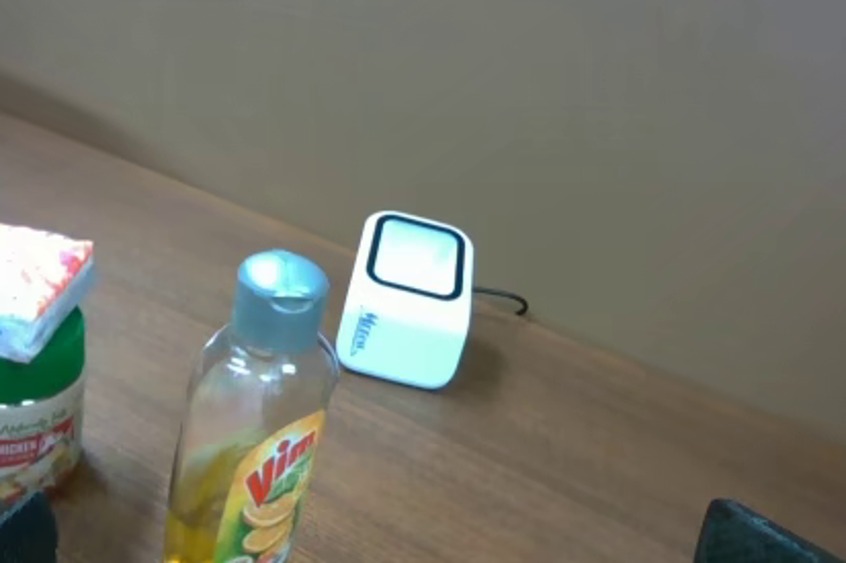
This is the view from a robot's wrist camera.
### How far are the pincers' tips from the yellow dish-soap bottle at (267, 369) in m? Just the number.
0.136

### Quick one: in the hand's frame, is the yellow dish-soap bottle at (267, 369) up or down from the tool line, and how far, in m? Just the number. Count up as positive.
-0.048

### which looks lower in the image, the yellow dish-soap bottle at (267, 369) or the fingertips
the fingertips

